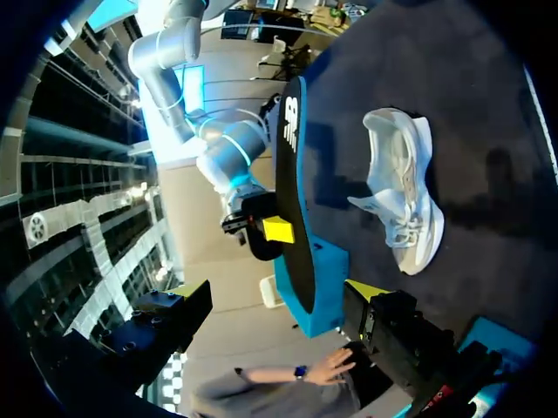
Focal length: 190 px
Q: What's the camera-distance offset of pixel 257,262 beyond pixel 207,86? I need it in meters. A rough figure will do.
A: approx. 1.0 meters
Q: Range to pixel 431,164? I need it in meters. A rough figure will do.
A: approx. 0.2 meters
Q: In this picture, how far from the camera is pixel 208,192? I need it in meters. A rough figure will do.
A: approx. 2.3 meters
